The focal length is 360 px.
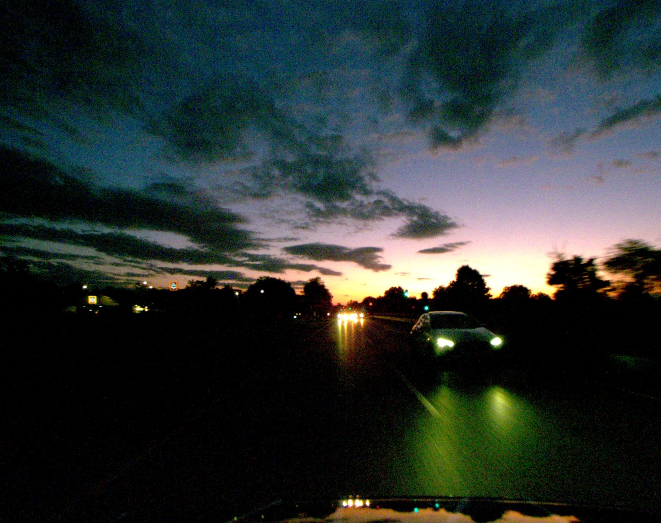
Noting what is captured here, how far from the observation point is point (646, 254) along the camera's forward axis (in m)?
24.6

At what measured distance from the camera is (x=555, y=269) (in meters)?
33.8

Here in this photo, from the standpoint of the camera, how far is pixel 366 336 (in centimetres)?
2230

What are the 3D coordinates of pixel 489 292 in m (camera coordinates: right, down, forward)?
(36.70, 7.26, 77.28)

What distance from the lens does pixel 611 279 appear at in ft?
98.7

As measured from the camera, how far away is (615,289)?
2668 centimetres

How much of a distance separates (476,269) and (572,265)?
47.8m

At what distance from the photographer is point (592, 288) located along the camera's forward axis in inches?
1284

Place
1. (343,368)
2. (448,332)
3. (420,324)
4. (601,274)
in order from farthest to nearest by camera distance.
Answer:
(601,274) > (420,324) > (448,332) > (343,368)

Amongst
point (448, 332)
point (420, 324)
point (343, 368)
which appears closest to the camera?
point (343, 368)

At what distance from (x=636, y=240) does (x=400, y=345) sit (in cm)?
2255

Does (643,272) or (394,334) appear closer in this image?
(394,334)

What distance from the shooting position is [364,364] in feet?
35.0

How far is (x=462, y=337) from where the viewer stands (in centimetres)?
1046

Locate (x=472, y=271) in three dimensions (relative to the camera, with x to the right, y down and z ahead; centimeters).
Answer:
(3276, 269, 7758)

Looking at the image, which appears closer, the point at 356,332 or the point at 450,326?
the point at 450,326

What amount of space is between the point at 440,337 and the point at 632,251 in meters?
24.5

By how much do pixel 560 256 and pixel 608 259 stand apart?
523cm

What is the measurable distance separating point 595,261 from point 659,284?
690 cm

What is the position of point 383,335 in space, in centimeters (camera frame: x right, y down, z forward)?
(389, 483, 2239)

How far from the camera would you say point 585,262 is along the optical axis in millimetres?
30869

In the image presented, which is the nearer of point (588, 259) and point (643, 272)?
point (643, 272)

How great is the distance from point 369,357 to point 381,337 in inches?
363
